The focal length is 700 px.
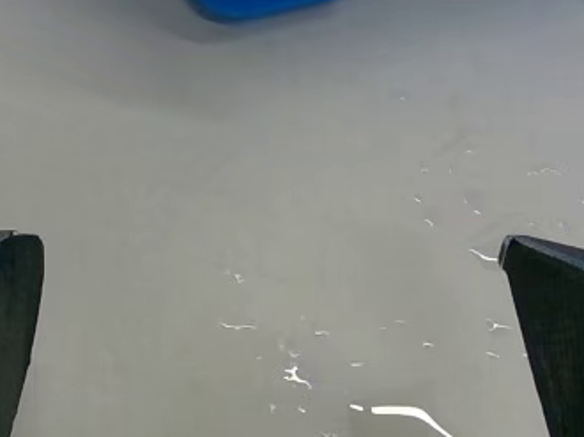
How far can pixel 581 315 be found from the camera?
3.15 inches

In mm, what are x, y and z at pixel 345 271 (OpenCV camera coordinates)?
(11, 11, 141)

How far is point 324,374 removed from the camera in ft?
0.425

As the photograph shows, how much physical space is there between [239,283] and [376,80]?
0.067m

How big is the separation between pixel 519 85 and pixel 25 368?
0.143 m

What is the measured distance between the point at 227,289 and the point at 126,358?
2.3cm

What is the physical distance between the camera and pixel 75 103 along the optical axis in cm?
14.7

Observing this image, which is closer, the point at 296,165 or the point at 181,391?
the point at 181,391

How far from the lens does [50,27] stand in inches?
6.15

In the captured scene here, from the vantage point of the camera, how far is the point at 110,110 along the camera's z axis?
0.148 m

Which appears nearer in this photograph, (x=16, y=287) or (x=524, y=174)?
(x=16, y=287)

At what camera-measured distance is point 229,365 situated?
12.6 centimetres

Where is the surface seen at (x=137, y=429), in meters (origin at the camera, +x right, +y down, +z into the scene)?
(-0.026, 0.035, 0.116)

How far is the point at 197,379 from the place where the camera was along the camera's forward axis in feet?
0.404

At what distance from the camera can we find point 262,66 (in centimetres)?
16.6

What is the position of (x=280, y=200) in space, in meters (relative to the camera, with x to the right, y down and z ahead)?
(-0.003, -0.004, 0.146)

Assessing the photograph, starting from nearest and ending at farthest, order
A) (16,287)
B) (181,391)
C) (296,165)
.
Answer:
(16,287) < (181,391) < (296,165)

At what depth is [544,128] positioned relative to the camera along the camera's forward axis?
0.178 meters

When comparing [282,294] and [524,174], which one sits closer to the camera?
[282,294]

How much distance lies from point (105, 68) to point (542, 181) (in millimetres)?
105

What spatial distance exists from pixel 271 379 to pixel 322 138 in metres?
0.058

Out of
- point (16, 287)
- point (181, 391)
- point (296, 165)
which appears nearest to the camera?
point (16, 287)
